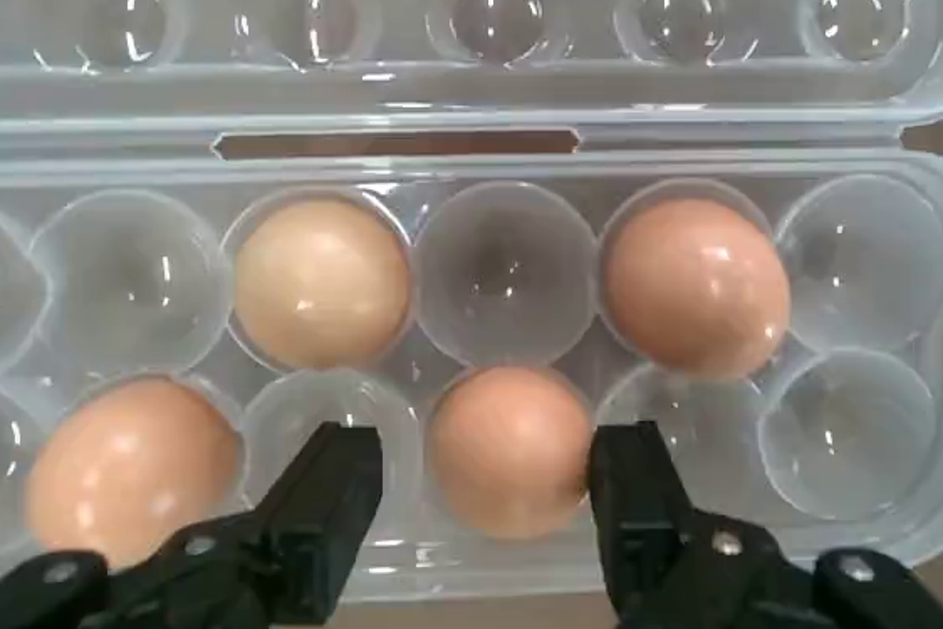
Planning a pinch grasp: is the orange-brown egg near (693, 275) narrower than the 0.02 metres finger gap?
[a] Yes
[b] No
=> [b] No
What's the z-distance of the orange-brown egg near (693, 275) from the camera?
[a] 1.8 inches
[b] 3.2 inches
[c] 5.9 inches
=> [c] 5.9 inches
